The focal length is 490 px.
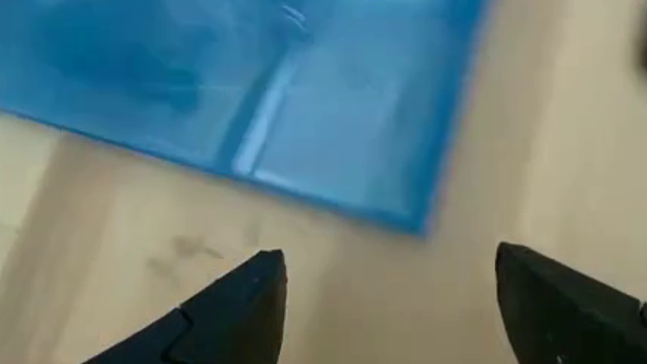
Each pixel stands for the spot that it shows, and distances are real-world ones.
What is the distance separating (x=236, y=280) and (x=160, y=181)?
0.071 m

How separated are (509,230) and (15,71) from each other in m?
0.154

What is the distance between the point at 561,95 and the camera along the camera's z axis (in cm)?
13.4

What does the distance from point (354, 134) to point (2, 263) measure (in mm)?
112

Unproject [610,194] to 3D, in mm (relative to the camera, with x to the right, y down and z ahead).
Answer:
(77, 3, 127)

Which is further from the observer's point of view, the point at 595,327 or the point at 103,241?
the point at 103,241

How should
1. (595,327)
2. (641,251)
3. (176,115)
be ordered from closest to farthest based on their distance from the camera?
(595,327) → (641,251) → (176,115)

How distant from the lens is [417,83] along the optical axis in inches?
5.33

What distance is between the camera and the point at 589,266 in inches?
4.91

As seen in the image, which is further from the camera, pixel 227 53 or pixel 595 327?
pixel 227 53

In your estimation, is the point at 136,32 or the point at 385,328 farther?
the point at 136,32

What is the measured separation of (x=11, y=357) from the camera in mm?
143

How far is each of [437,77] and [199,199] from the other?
7.7 centimetres

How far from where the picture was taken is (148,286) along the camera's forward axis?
14.1cm

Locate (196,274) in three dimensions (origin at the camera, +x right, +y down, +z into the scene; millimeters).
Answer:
(-36, 26, 140)

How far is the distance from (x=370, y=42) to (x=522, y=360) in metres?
0.092

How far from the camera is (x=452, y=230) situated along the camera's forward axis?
13.2cm

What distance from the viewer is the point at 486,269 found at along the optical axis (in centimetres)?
12.8

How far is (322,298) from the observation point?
0.133 metres

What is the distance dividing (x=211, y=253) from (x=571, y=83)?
11.3 cm

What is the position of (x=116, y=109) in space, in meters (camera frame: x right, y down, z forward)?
(-0.062, -0.022, 0.148)

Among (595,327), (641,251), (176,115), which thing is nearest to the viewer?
(595,327)

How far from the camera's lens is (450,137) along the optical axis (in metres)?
0.134
